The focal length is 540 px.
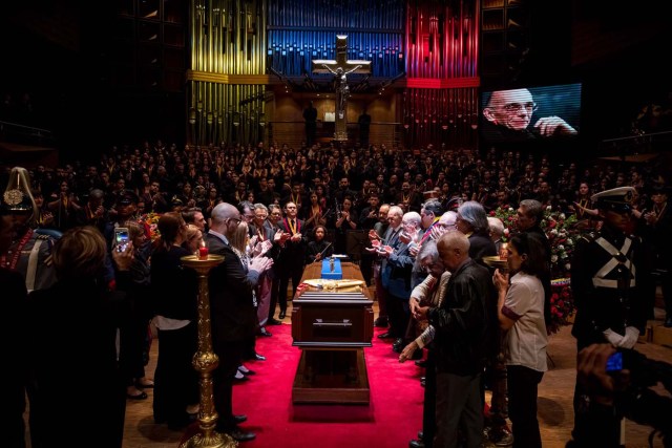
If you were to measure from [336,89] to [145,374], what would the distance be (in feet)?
36.3

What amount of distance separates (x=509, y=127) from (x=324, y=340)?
13.8 metres

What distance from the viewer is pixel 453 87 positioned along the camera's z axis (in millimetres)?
18438

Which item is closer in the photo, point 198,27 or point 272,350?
point 272,350

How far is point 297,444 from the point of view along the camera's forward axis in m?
3.68

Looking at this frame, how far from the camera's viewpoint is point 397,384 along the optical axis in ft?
16.0

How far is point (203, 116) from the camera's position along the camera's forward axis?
17547mm

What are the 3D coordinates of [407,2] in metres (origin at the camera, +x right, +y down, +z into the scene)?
(2.52, -7.76, 18.77)

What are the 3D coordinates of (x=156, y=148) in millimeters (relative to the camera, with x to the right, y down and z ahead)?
(-4637, -1958, 13867)

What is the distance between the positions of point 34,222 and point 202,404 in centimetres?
160

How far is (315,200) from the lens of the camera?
29.0ft

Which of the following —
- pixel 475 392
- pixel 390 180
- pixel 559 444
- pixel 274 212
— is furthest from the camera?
pixel 390 180

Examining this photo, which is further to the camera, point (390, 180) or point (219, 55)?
point (219, 55)

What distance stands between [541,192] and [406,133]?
360 inches

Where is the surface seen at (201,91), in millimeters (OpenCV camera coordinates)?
(-4437, -4351, 17609)

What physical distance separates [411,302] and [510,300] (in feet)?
2.03

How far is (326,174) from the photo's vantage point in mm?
11266

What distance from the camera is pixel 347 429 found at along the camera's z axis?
12.9ft

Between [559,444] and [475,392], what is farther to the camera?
[559,444]

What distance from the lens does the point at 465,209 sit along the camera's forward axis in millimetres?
3945

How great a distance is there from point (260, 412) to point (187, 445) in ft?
2.67

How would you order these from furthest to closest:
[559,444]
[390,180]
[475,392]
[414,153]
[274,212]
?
[414,153] > [390,180] > [274,212] > [559,444] > [475,392]

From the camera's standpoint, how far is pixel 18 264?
127 inches
